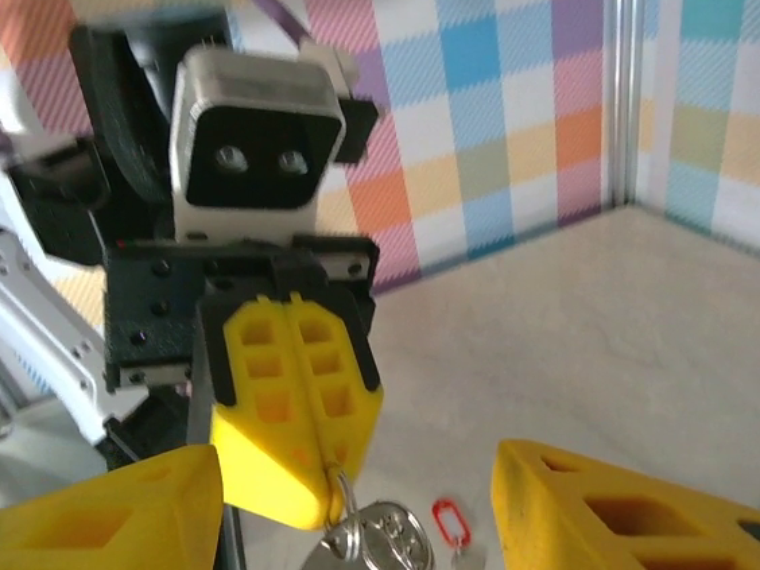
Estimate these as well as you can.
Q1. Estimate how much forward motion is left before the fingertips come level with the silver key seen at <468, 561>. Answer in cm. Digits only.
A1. 21.5

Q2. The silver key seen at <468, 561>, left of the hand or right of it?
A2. right

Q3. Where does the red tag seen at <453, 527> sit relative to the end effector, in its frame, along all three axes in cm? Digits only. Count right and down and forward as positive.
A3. [9.0, 32.8, 24.5]

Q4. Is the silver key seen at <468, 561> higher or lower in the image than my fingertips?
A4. lower

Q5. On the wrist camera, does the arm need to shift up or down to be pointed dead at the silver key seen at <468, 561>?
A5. down

